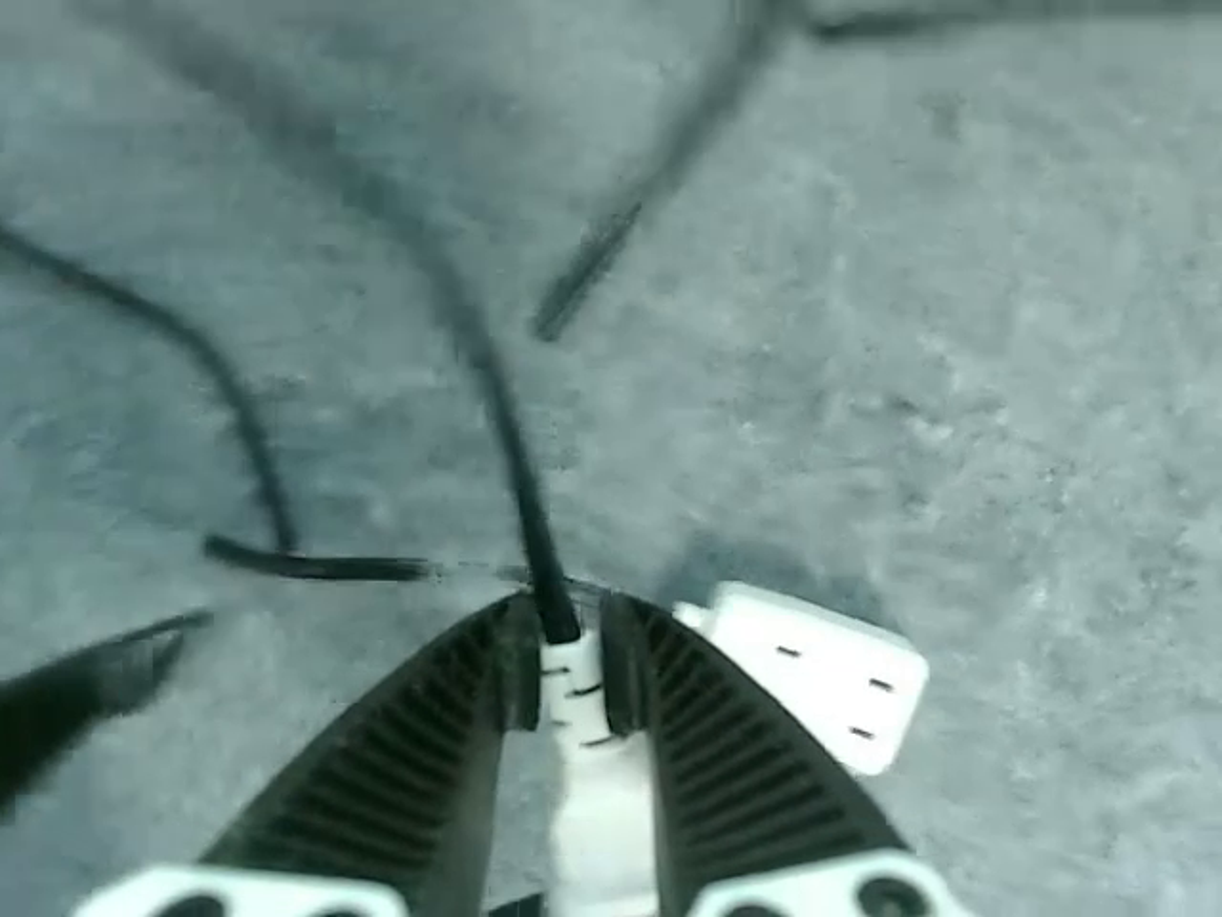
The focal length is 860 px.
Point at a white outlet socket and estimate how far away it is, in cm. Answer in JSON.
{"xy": [806, 673], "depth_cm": 19.2}
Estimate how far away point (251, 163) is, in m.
0.212
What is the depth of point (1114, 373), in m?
0.199
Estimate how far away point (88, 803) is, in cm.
23.3
